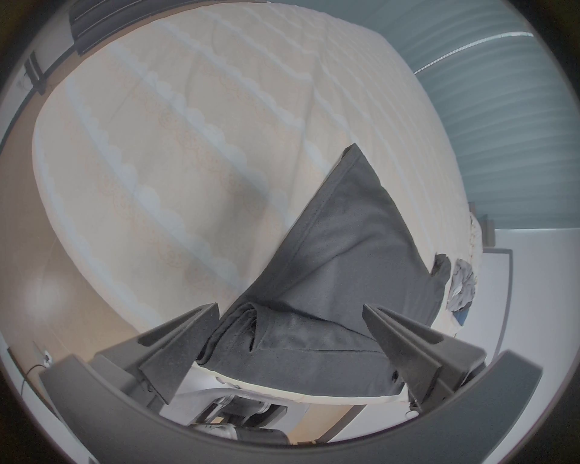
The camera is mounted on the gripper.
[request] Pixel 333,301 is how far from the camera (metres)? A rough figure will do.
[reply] 0.17 metres
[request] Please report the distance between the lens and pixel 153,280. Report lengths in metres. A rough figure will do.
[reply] 0.10 metres
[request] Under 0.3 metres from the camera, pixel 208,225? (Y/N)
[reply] Y
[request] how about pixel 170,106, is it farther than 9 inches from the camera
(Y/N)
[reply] N
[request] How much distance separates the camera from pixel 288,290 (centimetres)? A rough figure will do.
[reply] 14 centimetres
